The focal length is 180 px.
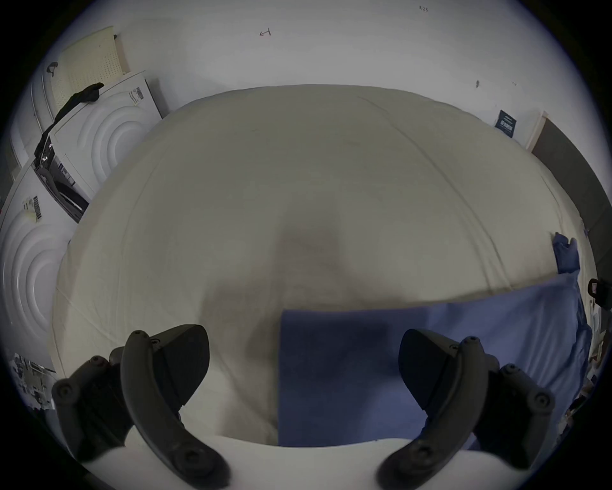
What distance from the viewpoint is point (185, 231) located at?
15.6 centimetres

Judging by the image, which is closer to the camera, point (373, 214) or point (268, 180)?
point (373, 214)

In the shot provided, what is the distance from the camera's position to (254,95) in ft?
1.447

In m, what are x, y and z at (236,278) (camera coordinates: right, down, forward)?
(-0.052, 0.024, 0.128)

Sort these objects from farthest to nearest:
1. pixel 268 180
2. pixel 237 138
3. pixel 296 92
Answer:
pixel 296 92, pixel 237 138, pixel 268 180

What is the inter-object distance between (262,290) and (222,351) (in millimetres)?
52

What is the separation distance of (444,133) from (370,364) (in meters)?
0.421

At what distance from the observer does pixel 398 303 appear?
11.1cm

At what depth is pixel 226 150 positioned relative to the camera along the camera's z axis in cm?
22.8

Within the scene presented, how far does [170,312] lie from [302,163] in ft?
0.650

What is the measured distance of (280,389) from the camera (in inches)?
3.50

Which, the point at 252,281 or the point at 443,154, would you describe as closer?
the point at 252,281

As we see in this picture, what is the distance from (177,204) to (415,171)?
0.286 m

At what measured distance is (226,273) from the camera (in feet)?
0.428

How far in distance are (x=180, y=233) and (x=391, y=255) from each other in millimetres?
196

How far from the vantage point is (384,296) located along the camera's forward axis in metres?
0.114

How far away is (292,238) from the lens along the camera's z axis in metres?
0.142

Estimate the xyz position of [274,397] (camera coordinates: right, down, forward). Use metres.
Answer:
(-0.020, 0.095, 0.086)

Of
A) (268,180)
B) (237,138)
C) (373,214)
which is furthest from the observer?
(237,138)

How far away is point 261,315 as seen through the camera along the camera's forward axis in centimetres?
11.4

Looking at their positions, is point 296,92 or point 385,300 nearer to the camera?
point 385,300

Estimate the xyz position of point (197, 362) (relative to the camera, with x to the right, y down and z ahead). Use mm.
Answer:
(-51, 54, 63)
